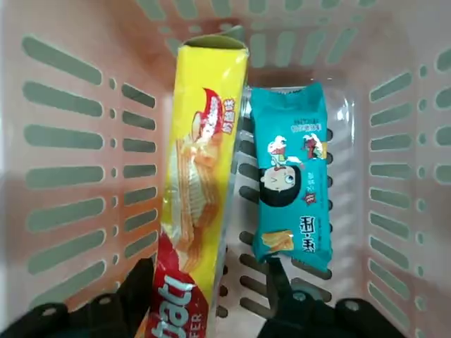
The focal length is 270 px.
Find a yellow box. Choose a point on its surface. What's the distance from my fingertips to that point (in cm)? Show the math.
Where the fingertips would meet: at (211, 265), depth ≈ 15.6 cm
Yellow box: at (201, 162), depth ≈ 12.6 cm
Forward = object depth − fingertip depth = 12.6 − 15.6 = -3.0 cm
Right of the fingertips ≈ -0.3 cm
Down from the fingertips ≈ -5.8 cm
Total distance = √(forward² + right² + down²) = √((-3.0)² + (-0.3)² + (-5.8)²) = 6.5 cm
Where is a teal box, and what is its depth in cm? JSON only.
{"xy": [292, 183], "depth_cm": 17.9}
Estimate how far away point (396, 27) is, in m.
0.14
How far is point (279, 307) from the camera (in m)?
0.10
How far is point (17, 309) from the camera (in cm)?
9.8
